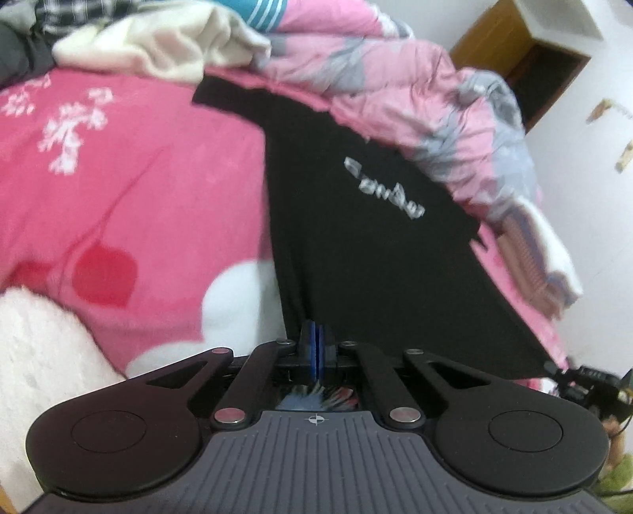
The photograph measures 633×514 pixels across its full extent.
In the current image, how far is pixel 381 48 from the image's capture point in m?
0.638

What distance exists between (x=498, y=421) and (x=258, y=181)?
297mm

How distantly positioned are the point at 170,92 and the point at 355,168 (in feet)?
1.057

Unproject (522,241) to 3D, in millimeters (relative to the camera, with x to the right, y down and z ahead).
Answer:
(568, -39, 674)

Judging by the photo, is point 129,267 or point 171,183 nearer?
point 129,267

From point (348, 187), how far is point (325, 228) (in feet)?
0.433

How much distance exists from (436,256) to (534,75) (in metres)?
2.648

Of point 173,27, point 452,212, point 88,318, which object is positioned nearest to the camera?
point 88,318

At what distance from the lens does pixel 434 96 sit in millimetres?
749

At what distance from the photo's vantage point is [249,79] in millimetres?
518

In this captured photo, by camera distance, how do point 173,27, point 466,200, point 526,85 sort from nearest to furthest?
point 173,27 → point 466,200 → point 526,85

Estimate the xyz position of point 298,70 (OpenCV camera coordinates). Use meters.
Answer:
(-0.041, -0.419, 0.575)

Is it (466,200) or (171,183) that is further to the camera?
(466,200)

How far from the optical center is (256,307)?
0.210m

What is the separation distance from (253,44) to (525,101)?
2.434 metres

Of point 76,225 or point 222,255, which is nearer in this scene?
point 76,225

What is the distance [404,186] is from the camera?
561 millimetres

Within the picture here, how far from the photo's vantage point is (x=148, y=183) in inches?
8.49

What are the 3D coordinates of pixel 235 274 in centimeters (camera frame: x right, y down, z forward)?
(-6.1, 1.4, 21.6)

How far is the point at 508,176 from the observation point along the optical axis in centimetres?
73.7

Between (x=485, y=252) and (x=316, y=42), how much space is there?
65.9 cm

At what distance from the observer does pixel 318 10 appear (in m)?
0.543

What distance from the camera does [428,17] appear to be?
1763 mm
